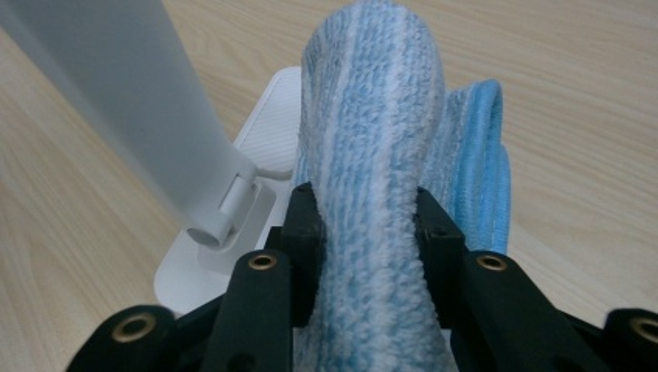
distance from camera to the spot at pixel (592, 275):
0.15 m
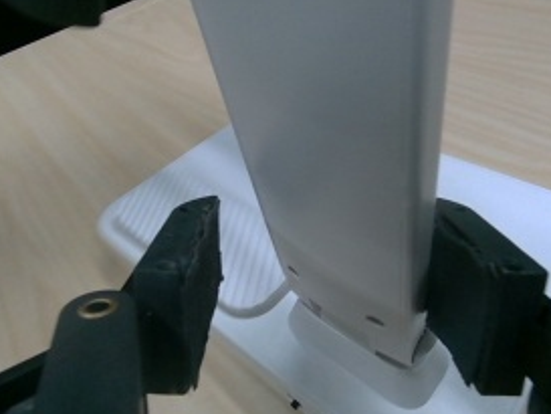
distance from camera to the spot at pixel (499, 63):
0.26 m
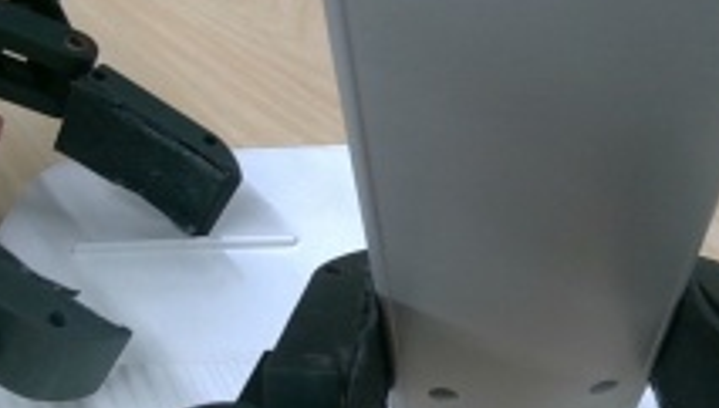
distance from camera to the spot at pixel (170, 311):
0.18 m
